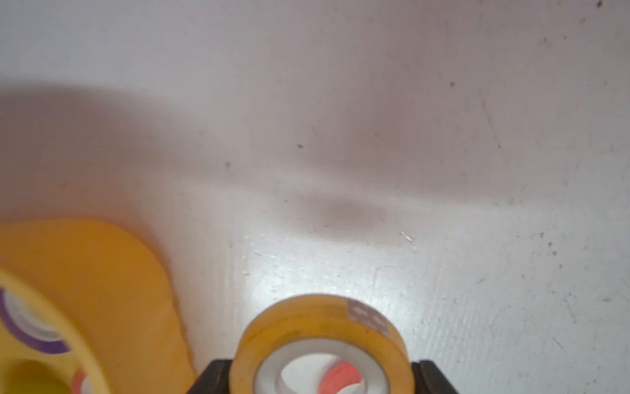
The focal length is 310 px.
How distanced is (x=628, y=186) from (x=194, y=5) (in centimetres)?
20.0

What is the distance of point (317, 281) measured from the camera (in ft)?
0.509

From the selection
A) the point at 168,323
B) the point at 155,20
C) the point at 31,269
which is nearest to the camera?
the point at 31,269

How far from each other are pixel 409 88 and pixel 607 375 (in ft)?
0.574

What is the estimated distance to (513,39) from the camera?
121 millimetres

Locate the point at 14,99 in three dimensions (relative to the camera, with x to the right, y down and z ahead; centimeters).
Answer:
(-13.4, -4.1, 14.7)

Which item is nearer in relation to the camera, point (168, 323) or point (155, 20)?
point (155, 20)

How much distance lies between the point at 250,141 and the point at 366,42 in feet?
0.208

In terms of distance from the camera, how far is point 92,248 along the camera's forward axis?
0.446ft

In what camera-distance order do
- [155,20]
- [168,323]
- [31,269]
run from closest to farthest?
1. [31,269]
2. [155,20]
3. [168,323]

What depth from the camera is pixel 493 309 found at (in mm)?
150

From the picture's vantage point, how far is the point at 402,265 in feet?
0.488

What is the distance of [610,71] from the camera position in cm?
12.0

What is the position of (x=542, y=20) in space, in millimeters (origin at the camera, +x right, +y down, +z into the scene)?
(90, -65, 118)

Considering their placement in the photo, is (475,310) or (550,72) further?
(475,310)

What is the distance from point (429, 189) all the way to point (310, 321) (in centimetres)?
8.1

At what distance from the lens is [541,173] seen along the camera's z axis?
13.2 cm

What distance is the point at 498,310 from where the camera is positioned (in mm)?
150

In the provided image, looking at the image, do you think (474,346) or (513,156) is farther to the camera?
(474,346)

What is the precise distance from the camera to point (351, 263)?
0.151m

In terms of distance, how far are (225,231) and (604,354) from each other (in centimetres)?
20.2

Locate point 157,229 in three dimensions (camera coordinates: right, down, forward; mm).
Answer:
(-77, 15, 157)

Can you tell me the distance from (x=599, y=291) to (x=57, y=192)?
0.267 m
